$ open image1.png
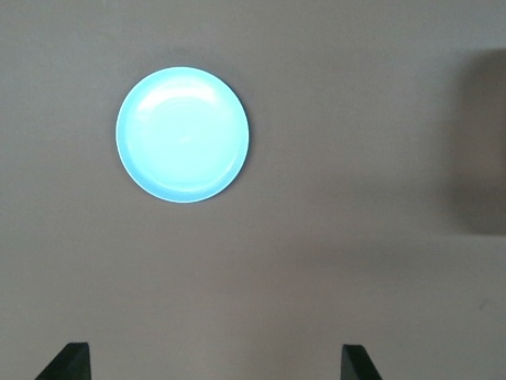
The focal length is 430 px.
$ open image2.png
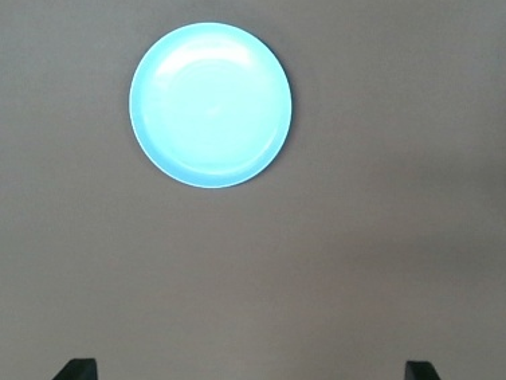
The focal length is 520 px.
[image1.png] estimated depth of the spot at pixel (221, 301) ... 648 mm
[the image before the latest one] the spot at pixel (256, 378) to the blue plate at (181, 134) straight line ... 398 mm
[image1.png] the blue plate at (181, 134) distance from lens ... 606 mm
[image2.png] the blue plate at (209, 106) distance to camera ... 610 mm
